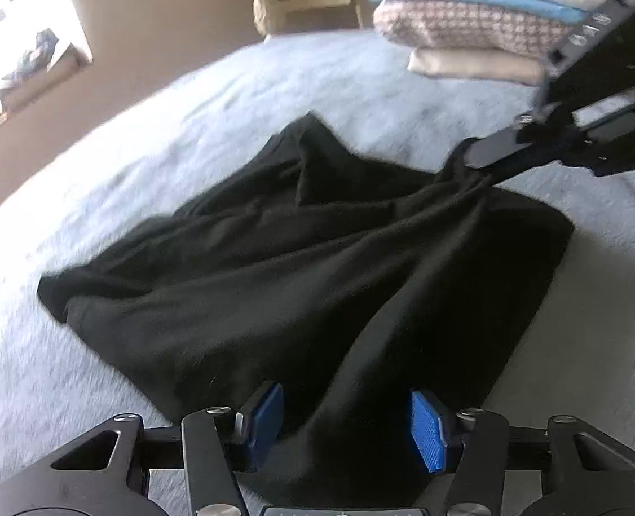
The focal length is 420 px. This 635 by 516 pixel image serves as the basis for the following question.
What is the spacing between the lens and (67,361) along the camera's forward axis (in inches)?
9.84

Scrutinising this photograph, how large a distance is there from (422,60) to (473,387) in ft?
1.390

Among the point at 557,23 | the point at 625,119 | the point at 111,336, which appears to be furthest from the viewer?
the point at 557,23

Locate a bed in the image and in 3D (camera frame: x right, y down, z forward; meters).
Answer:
(60,373), at (-0.176, 0.073, 0.242)

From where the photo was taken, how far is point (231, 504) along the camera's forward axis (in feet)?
0.203

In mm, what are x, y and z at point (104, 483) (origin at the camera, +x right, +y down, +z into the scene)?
(-40, 40, 63)

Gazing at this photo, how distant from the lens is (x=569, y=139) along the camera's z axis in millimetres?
167

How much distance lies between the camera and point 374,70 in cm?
51.3

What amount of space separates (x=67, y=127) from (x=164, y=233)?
1271mm

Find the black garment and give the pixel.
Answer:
(298, 260)

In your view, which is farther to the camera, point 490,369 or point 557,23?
point 557,23

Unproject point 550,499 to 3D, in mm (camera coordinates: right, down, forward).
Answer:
(39, 40, 55)

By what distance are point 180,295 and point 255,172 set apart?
0.124 m

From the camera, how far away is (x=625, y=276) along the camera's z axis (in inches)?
7.33

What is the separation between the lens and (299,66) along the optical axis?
0.616 meters

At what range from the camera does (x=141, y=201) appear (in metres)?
0.399

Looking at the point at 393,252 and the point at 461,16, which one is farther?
the point at 461,16

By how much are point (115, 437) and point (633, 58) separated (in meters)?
0.220

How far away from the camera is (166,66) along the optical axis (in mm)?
1329
